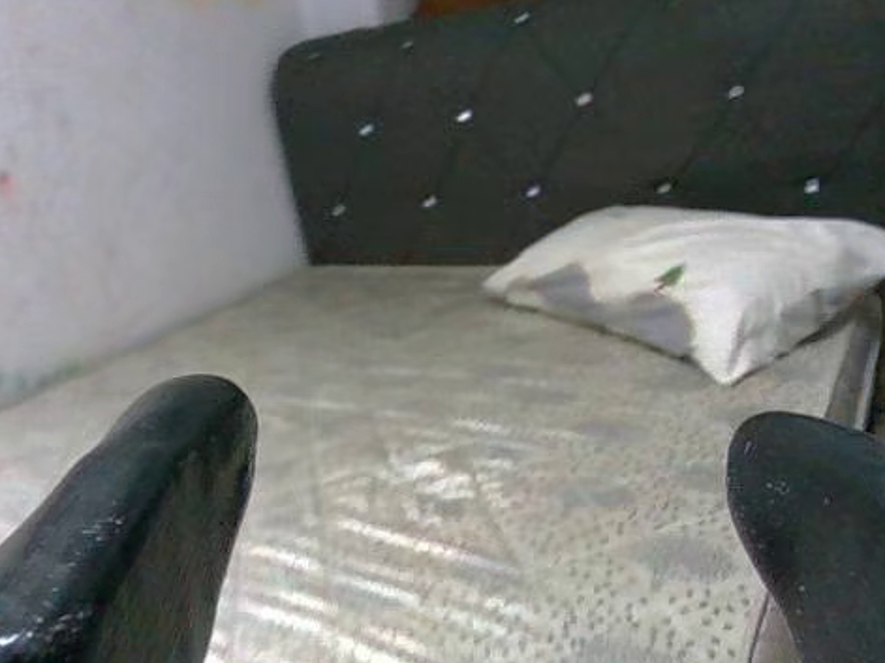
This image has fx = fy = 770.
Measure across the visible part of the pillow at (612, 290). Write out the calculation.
Real size ~ 63.7 cm
Edges: (485, 282), (845, 306)
Size in pixels = sqrt((845 - 485)**2 + (306 - 282)**2) = 361 px
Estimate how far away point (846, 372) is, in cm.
103.2
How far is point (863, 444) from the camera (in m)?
0.083
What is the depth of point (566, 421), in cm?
99.9
